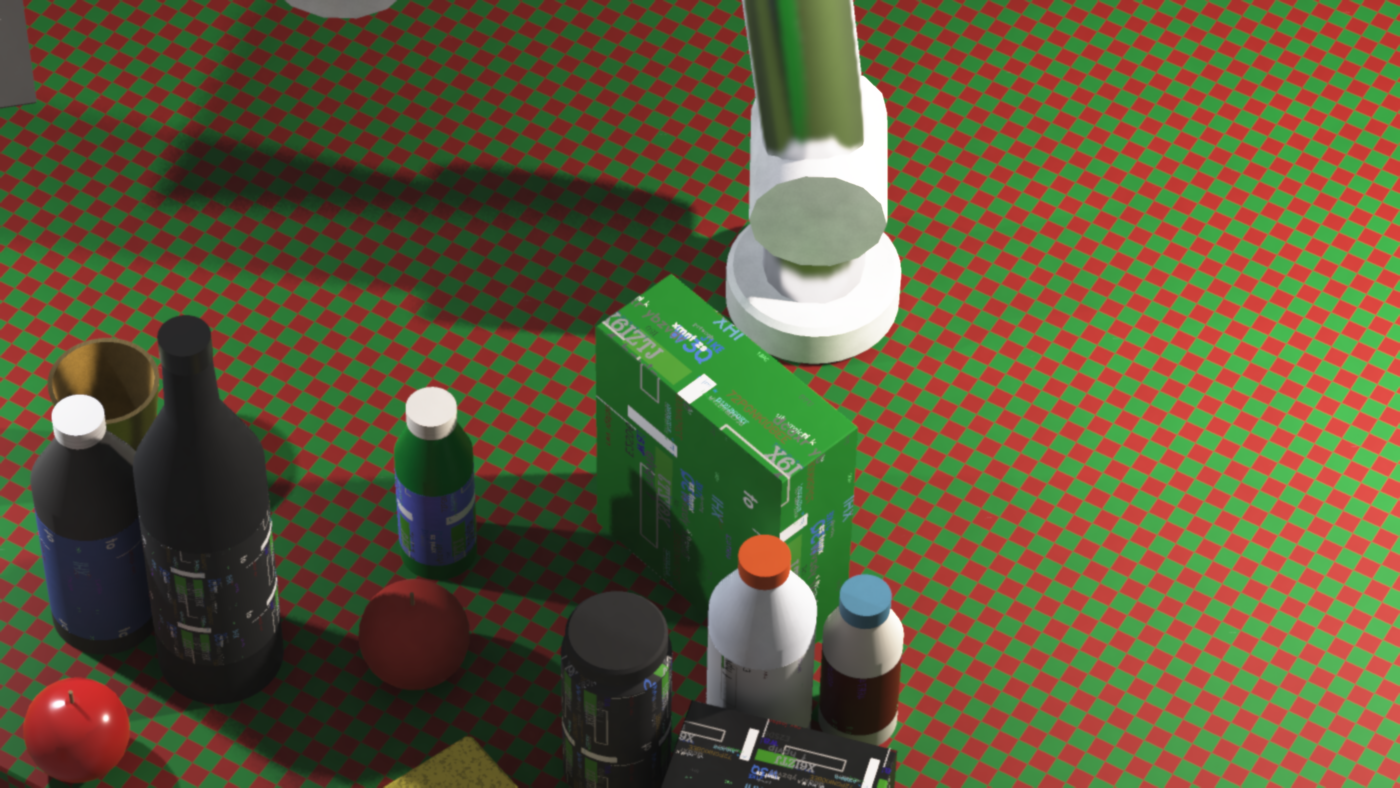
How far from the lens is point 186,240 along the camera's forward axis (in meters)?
3.023

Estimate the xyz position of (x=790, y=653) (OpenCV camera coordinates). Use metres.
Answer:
(0.052, 0.150, 2.684)

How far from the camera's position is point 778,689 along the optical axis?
2.707m

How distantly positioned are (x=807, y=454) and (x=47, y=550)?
1.506ft

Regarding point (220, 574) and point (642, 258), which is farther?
point (642, 258)

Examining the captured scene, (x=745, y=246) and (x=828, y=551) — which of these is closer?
(x=828, y=551)

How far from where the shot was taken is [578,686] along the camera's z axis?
2.657m

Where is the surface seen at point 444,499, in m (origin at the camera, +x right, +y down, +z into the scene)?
(-0.154, 0.063, 2.790)

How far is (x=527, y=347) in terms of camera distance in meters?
2.970

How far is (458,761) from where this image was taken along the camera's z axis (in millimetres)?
2719

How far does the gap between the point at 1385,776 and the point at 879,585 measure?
333mm

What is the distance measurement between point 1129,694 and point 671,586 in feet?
0.944

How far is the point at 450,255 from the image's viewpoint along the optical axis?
301.8cm

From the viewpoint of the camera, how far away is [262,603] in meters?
2.740

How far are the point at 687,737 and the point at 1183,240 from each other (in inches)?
22.07

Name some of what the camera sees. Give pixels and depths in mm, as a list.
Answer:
- jar [616, 693]: 2650 mm
- box [716, 450]: 2702 mm

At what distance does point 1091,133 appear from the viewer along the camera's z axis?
3.092m

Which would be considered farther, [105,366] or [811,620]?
[105,366]
